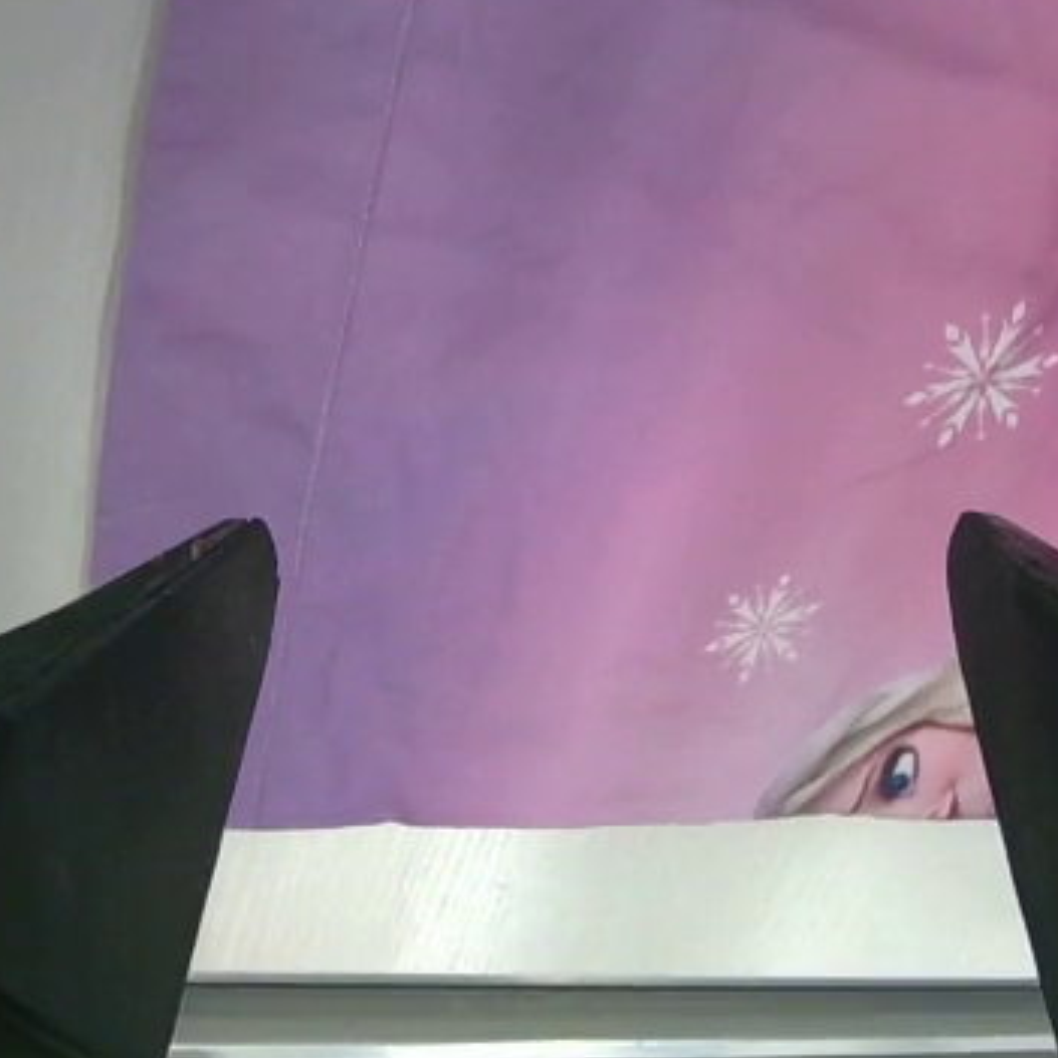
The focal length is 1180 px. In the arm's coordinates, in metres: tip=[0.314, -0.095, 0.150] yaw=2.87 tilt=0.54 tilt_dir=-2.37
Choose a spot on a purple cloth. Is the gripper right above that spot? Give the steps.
Purple cloth: at (875, 61)
Spot straight below the gripper: (447, 254)
Error right in the picture: about 0.101 m
Error up in the picture: about 0.039 m
Picture right, in the arm's axes = (cos(yaw), sin(yaw)) = (cos(2.87), sin(2.87)) = (-0.963, 0.268)
Picture up, in the arm's axes = (-sin(yaw), cos(yaw)) = (-0.268, -0.963)
Move = error right * picture right + error up * picture up = 0.101 * (-0.963, 0.268) + 0.039 * (-0.268, -0.963) = (-0.108, -0.010) m
New position = tip + move = (0.314, -0.095) + (-0.108, -0.010) = (0.206, -0.105) m
Distance to move = sqrt((-0.108)^2 + (-0.010)^2) = 0.108 m
Lined up (within 0.02 m)? 0.108 >= 0.02, so no
